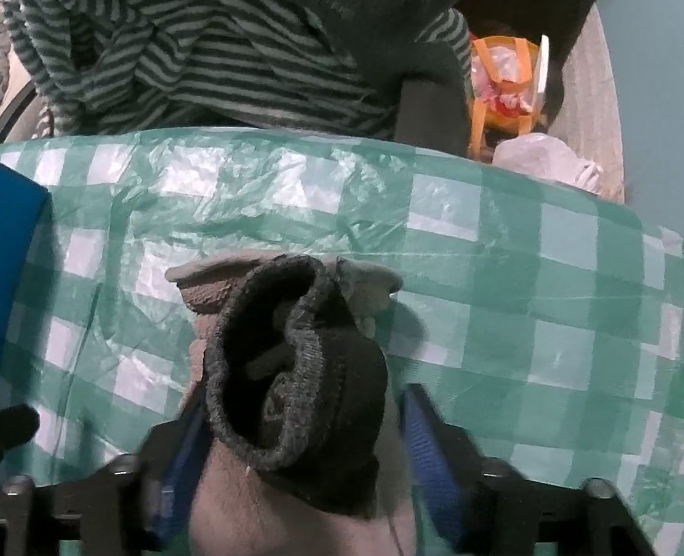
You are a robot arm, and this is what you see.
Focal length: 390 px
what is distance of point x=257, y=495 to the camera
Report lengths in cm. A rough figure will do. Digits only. 13
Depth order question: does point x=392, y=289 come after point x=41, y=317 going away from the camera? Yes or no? no
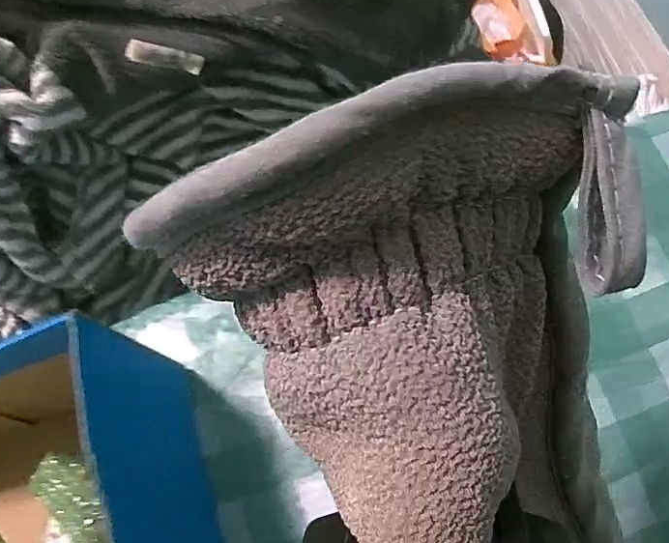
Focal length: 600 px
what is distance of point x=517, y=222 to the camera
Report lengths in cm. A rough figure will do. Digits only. 8
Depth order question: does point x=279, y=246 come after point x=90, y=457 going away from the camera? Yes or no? no
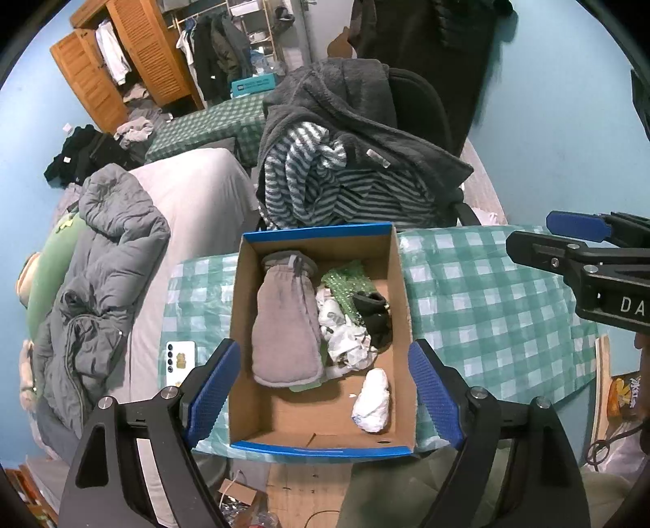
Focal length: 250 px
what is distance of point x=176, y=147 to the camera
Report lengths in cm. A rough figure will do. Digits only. 132
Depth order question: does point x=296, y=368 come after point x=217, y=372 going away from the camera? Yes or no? yes
